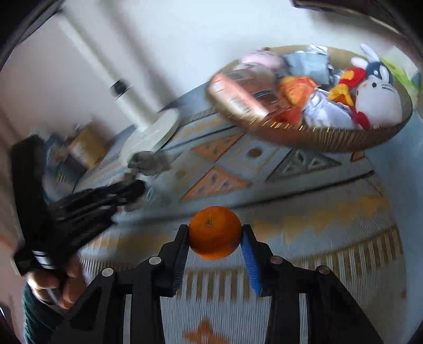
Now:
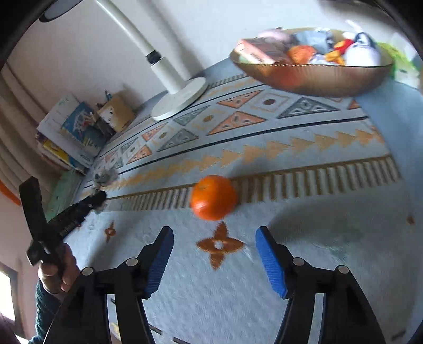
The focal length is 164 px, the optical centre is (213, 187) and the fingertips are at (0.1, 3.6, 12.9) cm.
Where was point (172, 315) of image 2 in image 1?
out of view
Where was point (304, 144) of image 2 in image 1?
[298, 225]
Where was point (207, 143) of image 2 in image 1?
[180, 214]
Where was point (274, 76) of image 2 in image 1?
[263, 131]
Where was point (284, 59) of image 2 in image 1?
[278, 103]
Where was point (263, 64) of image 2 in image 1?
[250, 118]
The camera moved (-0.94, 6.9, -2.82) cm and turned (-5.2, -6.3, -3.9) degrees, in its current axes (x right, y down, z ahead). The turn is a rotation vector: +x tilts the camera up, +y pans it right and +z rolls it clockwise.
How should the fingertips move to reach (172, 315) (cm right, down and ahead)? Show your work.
Same point in image 1: out of view, so can't triangulate
Depth ~ 11.4 cm
Right of the camera ~ -3.8 cm
Down from the camera ~ 11.9 cm
Offset = (right, down, depth) - fingertips = (-3.8, 11.9, 11.4) - (0.1, 3.6, 12.9) = (-3.9, 8.3, -1.5) cm
Between the fingers? no
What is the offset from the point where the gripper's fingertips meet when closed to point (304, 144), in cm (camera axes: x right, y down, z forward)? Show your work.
Same point in image 1: (298, 225)
Lens distortion: too large to triangulate
Depth ~ 14.1 cm
Right of the camera ~ 9.1 cm
Down from the camera ~ -4.3 cm
Offset = (right, down, depth) - fingertips = (9.1, -4.3, 14.1) - (0.1, 3.6, 12.9) = (9.0, -7.9, 1.2) cm
Between the fingers? no
